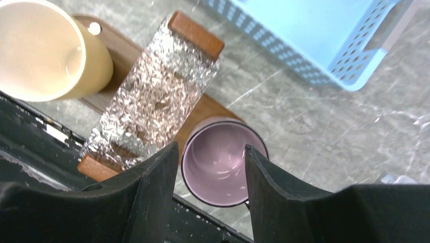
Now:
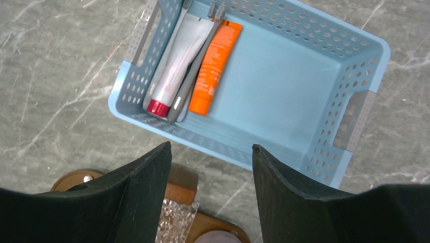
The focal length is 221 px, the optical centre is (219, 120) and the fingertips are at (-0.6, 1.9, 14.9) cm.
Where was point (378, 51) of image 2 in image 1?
out of view
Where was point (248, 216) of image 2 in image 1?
[255, 120]
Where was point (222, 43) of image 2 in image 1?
out of view
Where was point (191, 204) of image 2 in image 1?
[215, 60]
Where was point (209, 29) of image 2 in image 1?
out of view
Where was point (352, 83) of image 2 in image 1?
out of view
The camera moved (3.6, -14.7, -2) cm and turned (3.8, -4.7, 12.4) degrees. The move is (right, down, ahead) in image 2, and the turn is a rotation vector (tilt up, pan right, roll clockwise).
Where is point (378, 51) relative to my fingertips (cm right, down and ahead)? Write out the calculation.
In image 1: out of view, so can't triangulate
Depth ≈ 27.6 cm
Right of the camera ≈ 20.2 cm
Down from the camera ≈ -8.7 cm
From the fingertips = (right, down, depth) − fingertips = (20.2, -8.7, 27.6) − (-0.6, 1.9, 14.9) = (20.8, -10.6, 12.7) cm
Between the fingers? no
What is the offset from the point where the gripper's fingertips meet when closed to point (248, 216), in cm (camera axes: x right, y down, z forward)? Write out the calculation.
In image 1: (255, 120)
Lens distortion: small
Without the rotation = (255, 120) rotated by (-3.8, 4.7, -12.4) degrees = (275, 125)
Disparity in y = 125 − 216 = -91 px
Pixels from centre = 125 − 120 = 5 px
Depth = (focal length × move down − pixels from centre × move ahead) ÷ disparity = (221 × (-14.7) − 5 × (-2)) ÷ (-91) = (-3248.7 − (-10)) ÷ (-91) = -3238.7 ÷ (-91) = 35.6 cm
Right of the camera ≈ 4.8 cm
Down from the camera ≈ 15.7 cm
From the fingertips = (right, down, depth) − fingertips = (4.8, 15.7, 35.6) − (-0.6, 1.9, 14.9) = (5.4, 13.8, 20.7) cm
Between the fingers? no
